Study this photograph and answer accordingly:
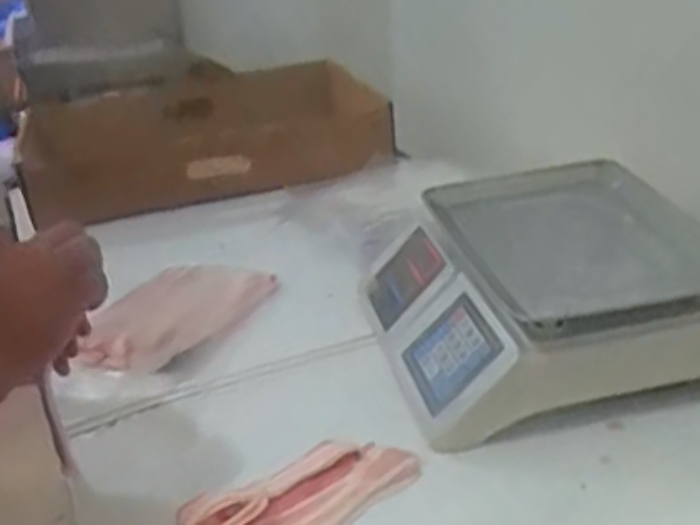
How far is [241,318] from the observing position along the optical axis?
3.699 feet

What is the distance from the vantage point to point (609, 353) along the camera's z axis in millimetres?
820

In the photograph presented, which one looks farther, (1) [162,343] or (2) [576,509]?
(1) [162,343]

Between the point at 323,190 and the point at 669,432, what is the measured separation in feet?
2.54

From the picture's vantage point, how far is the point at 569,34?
2.00 metres

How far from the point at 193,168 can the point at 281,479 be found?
766mm

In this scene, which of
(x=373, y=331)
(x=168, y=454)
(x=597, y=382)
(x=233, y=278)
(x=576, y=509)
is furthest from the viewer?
(x=233, y=278)

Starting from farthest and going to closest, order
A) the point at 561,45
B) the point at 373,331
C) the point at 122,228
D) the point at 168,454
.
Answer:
the point at 561,45, the point at 122,228, the point at 373,331, the point at 168,454

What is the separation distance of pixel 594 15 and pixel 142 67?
3.182 ft

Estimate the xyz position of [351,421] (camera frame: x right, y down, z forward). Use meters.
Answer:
(0.002, 0.160, 0.944)

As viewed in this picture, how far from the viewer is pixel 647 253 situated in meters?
0.92

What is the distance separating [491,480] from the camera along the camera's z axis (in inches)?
30.25

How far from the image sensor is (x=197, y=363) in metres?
1.08

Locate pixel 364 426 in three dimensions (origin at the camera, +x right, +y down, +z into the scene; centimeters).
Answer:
(1.5, 16.2, 92.5)

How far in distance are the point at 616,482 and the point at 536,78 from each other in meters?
1.39

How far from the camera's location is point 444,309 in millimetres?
923

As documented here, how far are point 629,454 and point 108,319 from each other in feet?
1.99

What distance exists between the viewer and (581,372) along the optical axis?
816mm

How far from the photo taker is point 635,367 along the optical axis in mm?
823

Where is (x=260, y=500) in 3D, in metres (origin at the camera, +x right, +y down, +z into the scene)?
(-0.074, 0.196, 0.769)

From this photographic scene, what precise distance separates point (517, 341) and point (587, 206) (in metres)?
0.27

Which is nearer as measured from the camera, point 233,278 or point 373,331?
point 373,331

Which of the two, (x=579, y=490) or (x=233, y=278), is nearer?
(x=579, y=490)
